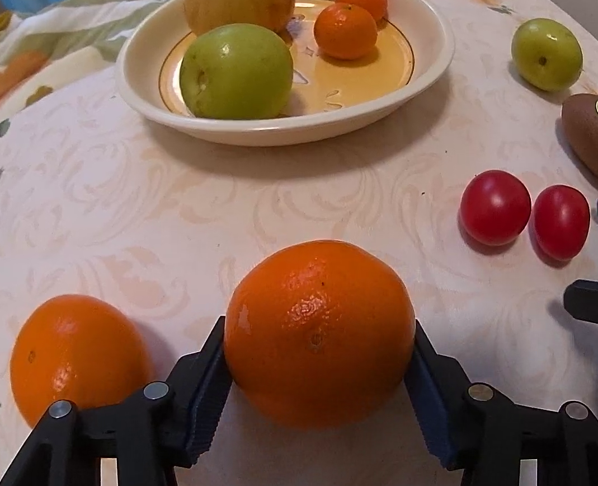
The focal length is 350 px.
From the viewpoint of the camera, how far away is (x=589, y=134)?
0.132m

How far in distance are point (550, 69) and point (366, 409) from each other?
0.740ft

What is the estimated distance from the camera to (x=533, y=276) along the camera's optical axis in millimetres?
128

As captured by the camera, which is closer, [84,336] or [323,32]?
[84,336]

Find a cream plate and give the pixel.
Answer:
(429, 62)

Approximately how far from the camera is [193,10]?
0.168m

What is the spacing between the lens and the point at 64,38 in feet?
1.831

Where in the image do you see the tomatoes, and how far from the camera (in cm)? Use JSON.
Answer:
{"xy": [524, 219], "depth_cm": 12.1}

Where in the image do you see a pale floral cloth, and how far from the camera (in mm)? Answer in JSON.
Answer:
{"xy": [155, 208], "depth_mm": 156}

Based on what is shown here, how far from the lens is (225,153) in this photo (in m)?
0.167

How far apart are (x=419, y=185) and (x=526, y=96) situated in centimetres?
12.2

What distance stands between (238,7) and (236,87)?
0.079m

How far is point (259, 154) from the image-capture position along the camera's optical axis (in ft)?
0.541

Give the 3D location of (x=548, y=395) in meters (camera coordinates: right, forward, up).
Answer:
(0.102, 0.105, -0.064)

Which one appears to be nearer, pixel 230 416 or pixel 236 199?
pixel 230 416

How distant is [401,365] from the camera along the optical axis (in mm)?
92

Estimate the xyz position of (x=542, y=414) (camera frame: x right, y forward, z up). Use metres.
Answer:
(0.061, 0.063, -0.044)

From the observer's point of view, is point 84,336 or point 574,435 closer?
point 574,435

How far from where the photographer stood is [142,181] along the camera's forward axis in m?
0.164

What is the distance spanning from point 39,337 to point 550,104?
0.978 ft
